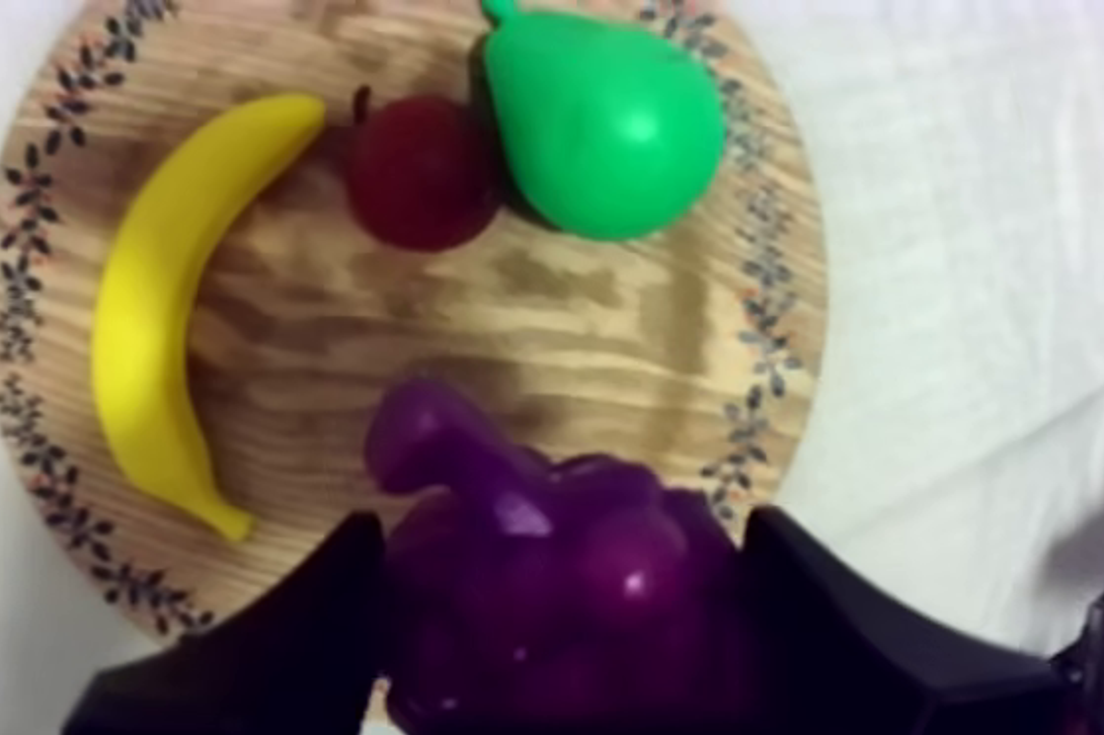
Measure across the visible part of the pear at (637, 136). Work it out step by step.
True span ≈ 6.8 cm
Edges: (494, 107), (719, 154)
Span in the image = √((719 - 494)² + (154 - 107)²) = 230 px
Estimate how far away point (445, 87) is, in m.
0.25
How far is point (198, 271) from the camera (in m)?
0.23
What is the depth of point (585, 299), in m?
0.28
